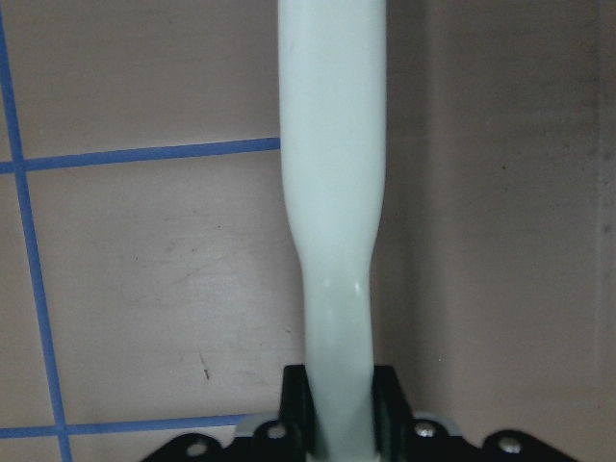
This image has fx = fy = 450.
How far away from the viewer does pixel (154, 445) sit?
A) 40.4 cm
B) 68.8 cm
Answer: A
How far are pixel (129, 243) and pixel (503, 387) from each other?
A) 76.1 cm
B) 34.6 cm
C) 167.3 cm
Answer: B
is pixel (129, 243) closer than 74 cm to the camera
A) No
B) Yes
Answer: B
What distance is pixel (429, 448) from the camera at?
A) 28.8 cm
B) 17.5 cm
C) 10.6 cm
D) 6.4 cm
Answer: C
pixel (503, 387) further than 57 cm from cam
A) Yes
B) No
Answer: B
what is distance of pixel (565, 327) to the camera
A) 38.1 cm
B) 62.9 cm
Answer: A
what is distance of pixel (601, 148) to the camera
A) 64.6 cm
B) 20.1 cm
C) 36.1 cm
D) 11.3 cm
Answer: C
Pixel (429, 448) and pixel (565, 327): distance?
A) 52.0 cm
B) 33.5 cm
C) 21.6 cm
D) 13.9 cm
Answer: B
